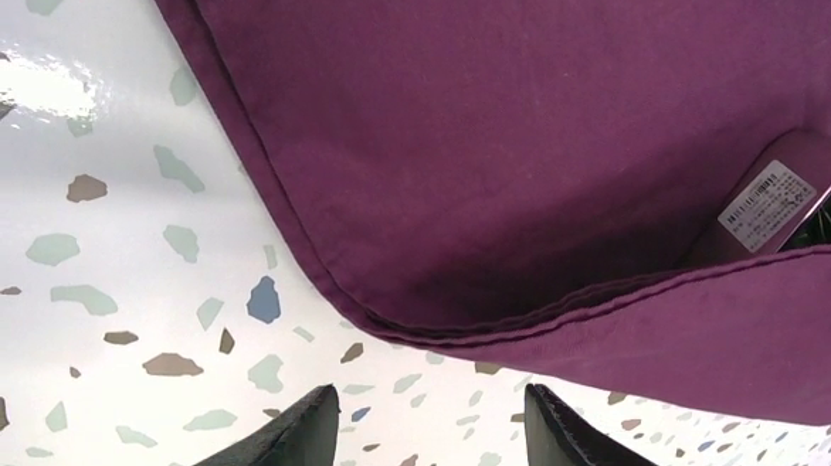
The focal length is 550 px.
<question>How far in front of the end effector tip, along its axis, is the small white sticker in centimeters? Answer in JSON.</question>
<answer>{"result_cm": 13.2}</answer>
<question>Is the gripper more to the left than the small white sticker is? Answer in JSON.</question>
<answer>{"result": true}</answer>
